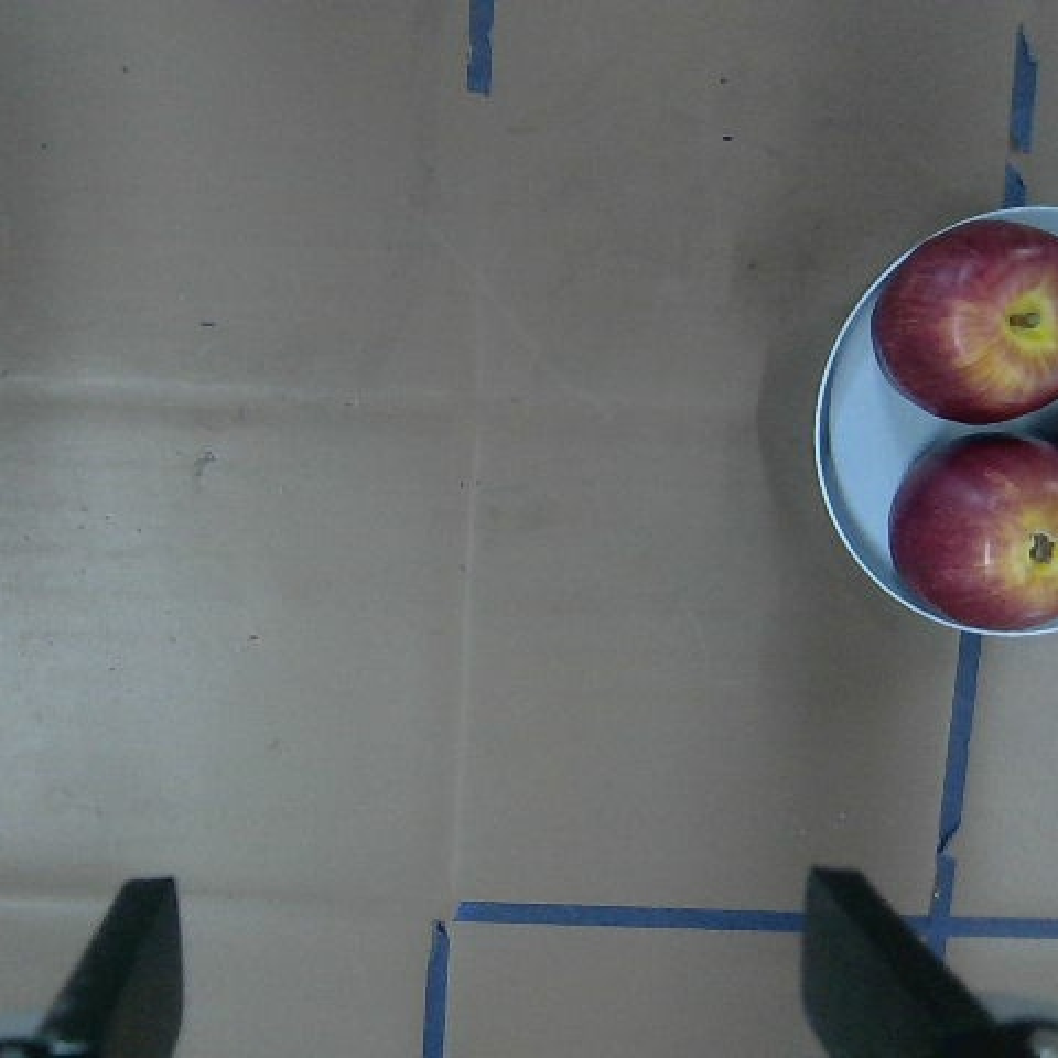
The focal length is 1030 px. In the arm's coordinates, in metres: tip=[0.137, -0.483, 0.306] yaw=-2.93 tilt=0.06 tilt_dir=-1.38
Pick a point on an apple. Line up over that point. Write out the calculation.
Apple: pixel (986, 320)
Where the gripper would land: (438, 618)
Offset right in the picture: about 0.204 m
Offset up in the picture: about 0.119 m
Picture right, in the arm's axes = (cos(yaw), sin(yaw)) = (cos(-2.93), sin(-2.93)) = (-0.978, -0.210)
Picture up, in the arm's axes = (-sin(yaw), cos(yaw)) = (0.210, -0.978)
Move = offset right * picture right + offset up * picture up = 0.204 * (-0.978, -0.210) + 0.119 * (0.210, -0.978) = (-0.175, -0.159) m
Target = tip + move = (0.137, -0.483) + (-0.175, -0.159) = (-0.038, -0.642) m
Distance to move = sqrt((-0.175)^2 + (-0.159)^2) = 0.236 m
Lined up already (within 0.02 m)? 0.236 >= 0.02, so no
